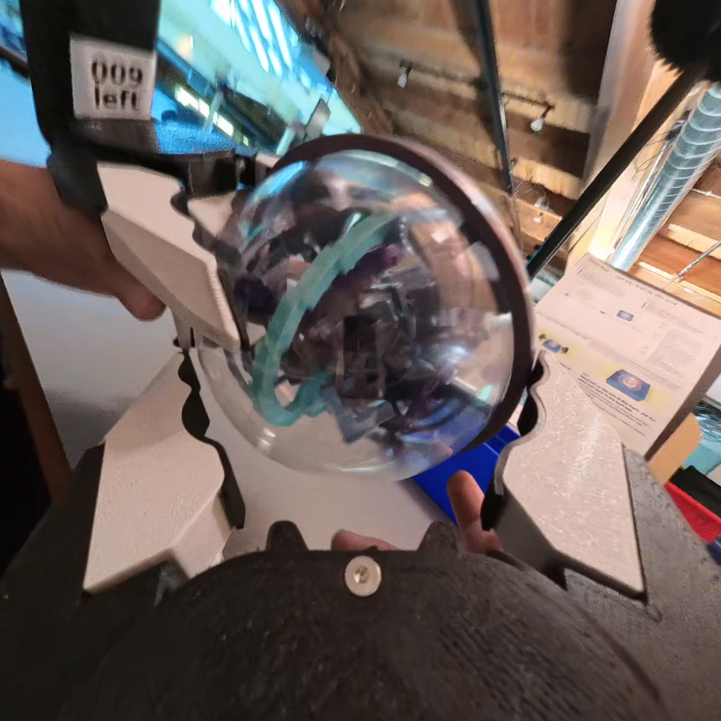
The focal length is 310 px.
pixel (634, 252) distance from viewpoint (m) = 3.50
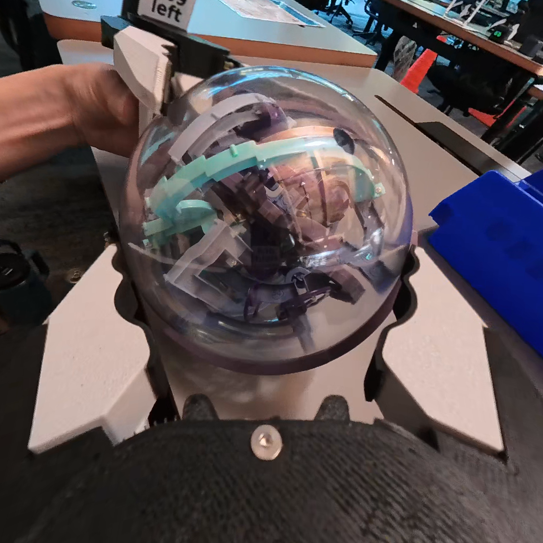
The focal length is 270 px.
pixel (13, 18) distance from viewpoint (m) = 0.74
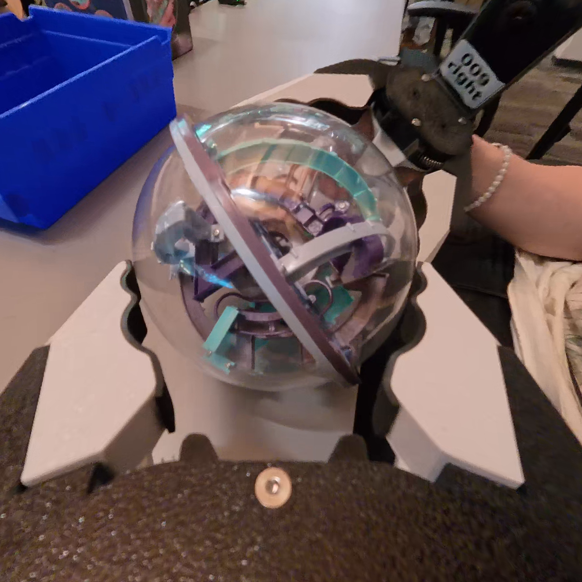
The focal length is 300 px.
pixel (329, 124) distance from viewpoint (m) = 0.13
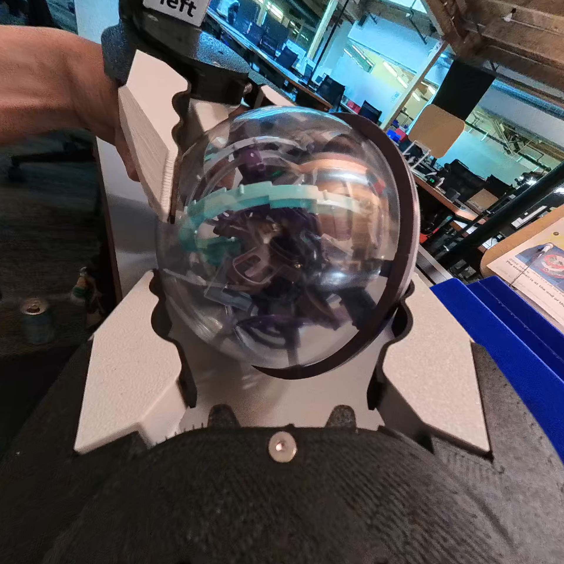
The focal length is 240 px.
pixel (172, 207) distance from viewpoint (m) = 0.09
